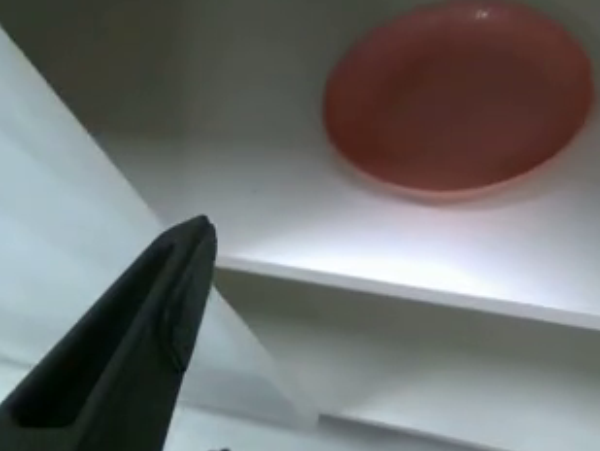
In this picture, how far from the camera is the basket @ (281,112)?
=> I can't spot any basket.
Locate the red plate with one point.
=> (459,94)
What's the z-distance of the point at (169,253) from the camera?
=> The z-distance from the camera to the point at (169,253) is 11.6 cm.
